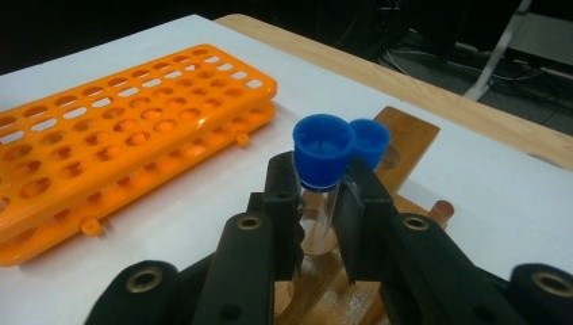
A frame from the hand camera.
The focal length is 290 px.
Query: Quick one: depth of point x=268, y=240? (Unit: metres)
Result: ~0.064m
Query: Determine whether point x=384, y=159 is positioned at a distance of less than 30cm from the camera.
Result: Yes
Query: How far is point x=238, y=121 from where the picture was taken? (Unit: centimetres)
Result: ~27.4cm
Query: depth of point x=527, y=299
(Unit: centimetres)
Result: ~5.3cm
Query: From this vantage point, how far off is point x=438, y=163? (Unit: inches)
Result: ~10.7in
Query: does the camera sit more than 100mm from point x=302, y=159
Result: No
